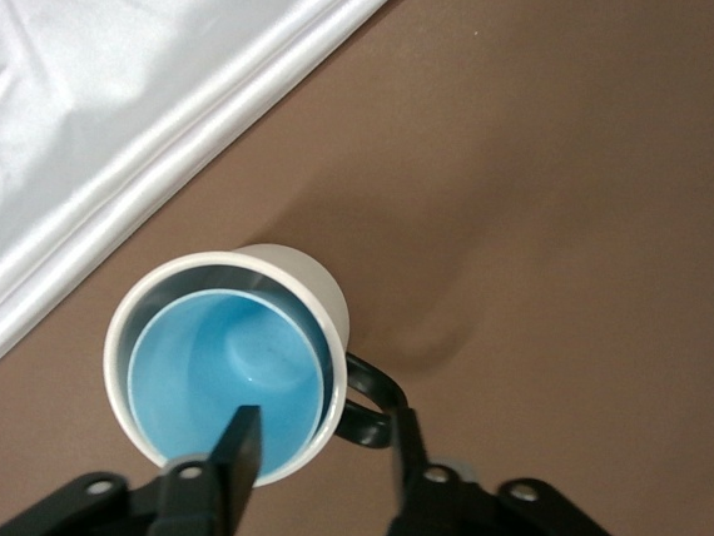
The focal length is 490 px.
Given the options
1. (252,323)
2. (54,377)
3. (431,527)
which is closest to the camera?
(431,527)

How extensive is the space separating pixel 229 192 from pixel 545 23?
7.11 inches

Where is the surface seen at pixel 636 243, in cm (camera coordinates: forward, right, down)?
(24.8, 14.4, -1.3)

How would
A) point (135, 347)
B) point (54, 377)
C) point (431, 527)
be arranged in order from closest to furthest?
1. point (431, 527)
2. point (135, 347)
3. point (54, 377)

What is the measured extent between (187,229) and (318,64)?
0.365 ft

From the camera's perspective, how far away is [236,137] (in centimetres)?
25.2

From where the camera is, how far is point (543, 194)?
0.812ft

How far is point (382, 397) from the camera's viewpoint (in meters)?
0.224

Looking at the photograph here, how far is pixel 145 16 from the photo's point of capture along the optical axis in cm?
24.4

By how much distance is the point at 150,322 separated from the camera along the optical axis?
0.595 feet

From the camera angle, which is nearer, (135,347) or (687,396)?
(135,347)

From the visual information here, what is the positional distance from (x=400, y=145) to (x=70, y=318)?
0.679 ft

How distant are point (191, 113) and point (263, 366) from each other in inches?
5.24

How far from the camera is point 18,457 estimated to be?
287 mm

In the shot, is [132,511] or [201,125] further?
[201,125]

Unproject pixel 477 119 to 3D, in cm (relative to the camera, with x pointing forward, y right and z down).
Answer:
(24.4, 6.1, -7.5)

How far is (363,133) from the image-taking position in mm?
249

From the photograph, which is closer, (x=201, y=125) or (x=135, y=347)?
(x=135, y=347)

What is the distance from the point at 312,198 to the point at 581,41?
15.5cm

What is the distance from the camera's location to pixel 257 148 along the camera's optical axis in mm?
253

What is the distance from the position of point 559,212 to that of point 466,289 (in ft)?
0.202

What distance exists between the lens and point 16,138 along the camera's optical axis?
0.257 m

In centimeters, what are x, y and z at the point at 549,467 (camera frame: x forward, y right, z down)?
(26.8, 10.6, 11.0)
